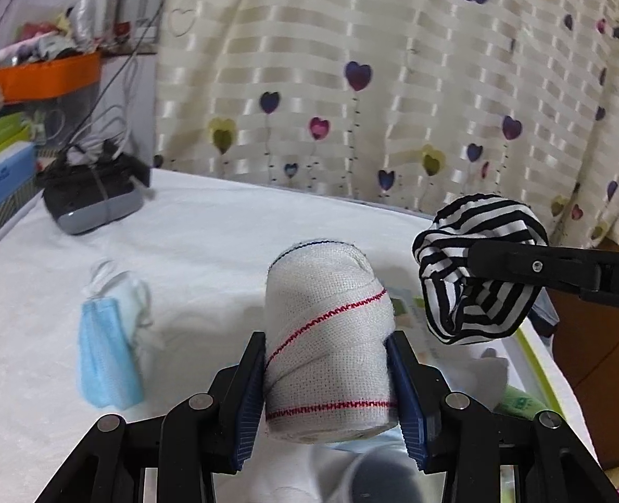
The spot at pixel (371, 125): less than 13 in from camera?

Nope

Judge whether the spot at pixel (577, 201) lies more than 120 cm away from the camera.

Nope

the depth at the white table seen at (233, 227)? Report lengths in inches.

Approximately 16.5 in.

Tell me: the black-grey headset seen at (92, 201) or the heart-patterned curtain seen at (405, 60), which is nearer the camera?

Looks like the black-grey headset.

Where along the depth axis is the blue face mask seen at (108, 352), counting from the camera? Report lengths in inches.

Somewhere near 7.6 in.

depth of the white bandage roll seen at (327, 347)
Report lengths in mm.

Roughly 95 mm.

